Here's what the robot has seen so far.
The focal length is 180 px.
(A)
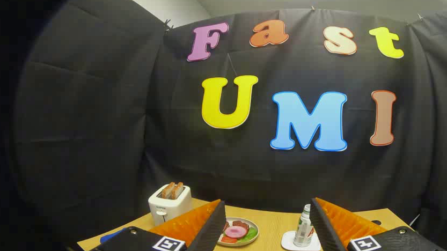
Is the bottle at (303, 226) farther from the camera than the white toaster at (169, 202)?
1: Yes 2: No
2
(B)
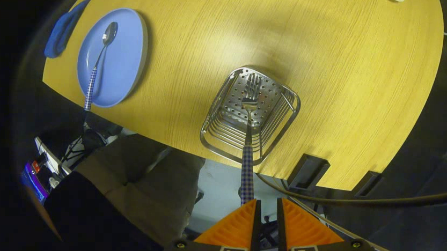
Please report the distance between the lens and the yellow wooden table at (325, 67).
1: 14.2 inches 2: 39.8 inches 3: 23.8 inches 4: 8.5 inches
4
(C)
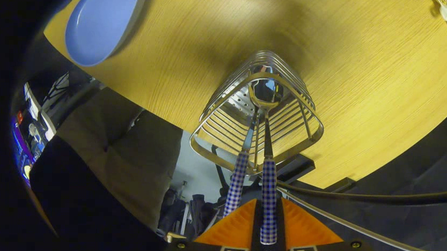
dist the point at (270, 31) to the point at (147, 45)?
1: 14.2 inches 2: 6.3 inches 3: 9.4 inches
2
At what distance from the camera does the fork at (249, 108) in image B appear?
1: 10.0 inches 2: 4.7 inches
1
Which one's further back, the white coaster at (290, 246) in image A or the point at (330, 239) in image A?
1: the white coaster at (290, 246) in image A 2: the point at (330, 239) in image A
1
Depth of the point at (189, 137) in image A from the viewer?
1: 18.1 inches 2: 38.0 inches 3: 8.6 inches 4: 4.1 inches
2
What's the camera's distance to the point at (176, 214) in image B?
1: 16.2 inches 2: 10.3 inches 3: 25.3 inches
1
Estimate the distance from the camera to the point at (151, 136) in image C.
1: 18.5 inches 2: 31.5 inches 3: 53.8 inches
1
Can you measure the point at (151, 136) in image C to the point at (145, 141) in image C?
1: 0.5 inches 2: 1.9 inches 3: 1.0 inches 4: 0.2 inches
3
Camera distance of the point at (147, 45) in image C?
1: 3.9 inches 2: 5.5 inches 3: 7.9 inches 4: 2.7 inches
3
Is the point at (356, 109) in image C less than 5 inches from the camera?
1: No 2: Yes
1
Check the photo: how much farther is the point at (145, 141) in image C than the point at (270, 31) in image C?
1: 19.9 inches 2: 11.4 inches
2
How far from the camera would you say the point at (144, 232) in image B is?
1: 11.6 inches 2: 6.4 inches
1
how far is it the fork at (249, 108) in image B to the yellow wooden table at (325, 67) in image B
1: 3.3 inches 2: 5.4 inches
2
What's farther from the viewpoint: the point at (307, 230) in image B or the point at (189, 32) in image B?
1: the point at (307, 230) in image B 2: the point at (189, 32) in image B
2
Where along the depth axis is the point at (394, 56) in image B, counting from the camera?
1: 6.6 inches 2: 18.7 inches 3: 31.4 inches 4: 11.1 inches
1
